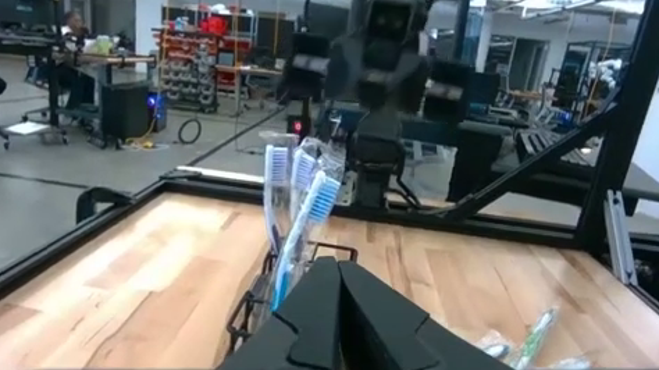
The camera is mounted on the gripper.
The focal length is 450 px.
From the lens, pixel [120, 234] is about 58 centimeters away.
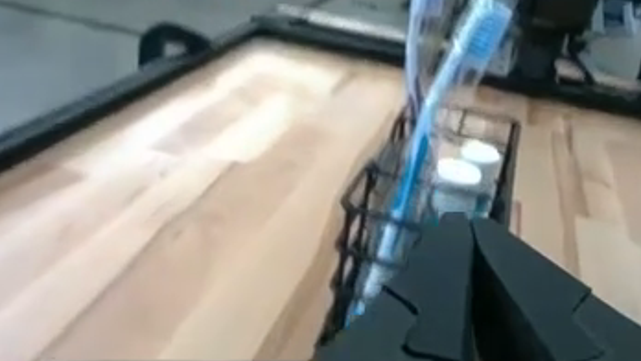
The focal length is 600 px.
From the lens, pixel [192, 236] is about 41 centimeters away.
